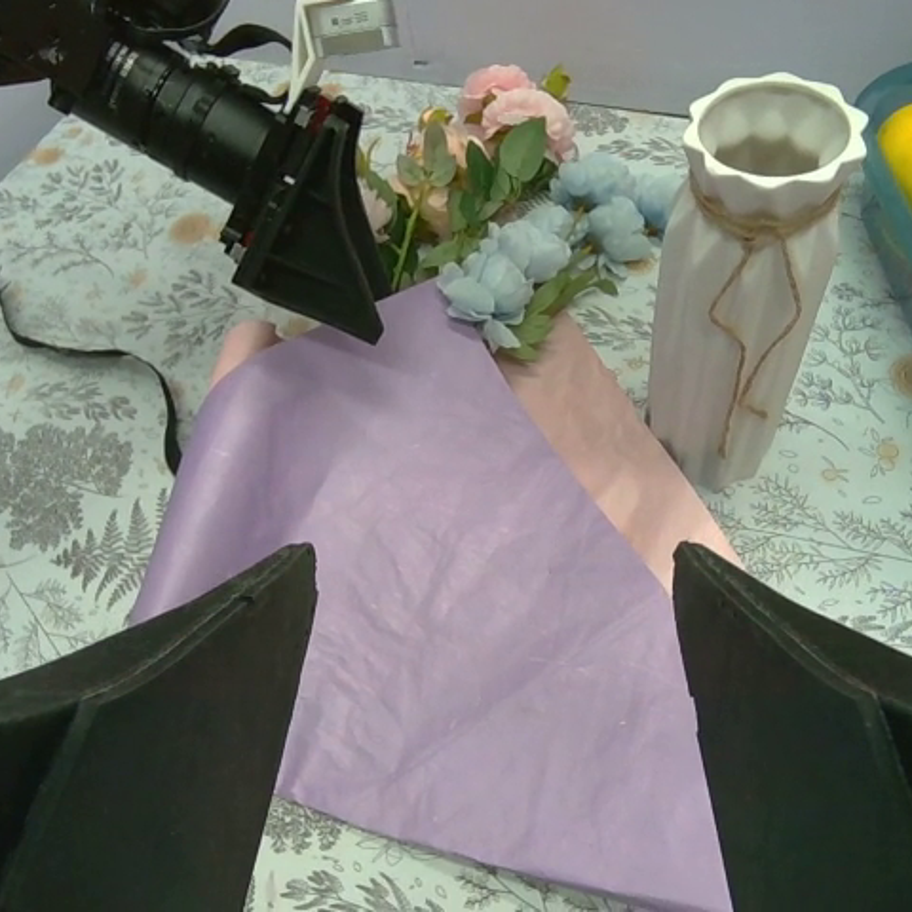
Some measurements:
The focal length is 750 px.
(1) Along the approach axis, how far is the vase at (774,147) ahead of the jaws?
Solution: about 23.5 cm
(2) am i left of the vase at (774,147)
Answer yes or no.
Solution: yes
(3) Estimate the straight-line distance from the gripper tips to the lilac sheet at (494,713).
Solution: about 30.5 cm
